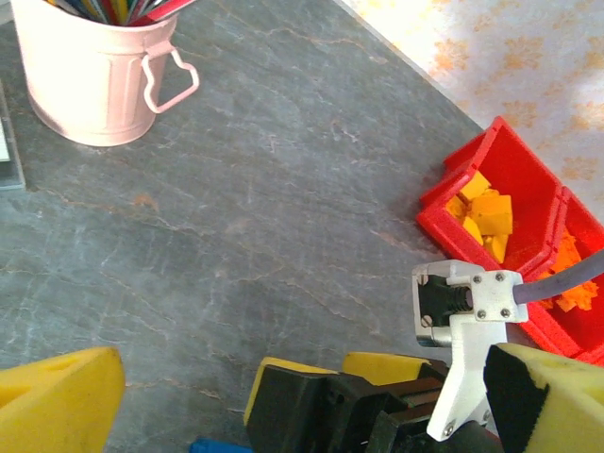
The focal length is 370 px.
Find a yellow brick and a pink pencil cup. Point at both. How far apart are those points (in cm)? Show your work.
Yellow brick: pixel (489, 211), depth ≈ 41.2 cm
Pink pencil cup: pixel (92, 75), depth ≈ 22.3 cm
Gap in the image plane ≈ 34.6 cm
Depth gap = 41.2 - 22.3 = 18.9 cm
Distance = sqrt(gap in the image plane^2 + depth gap^2) = sqrt(34.6^2 + 18.9^2) = 39.4 cm
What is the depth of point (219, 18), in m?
0.408
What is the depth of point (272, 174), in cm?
35.4
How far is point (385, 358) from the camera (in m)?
0.251
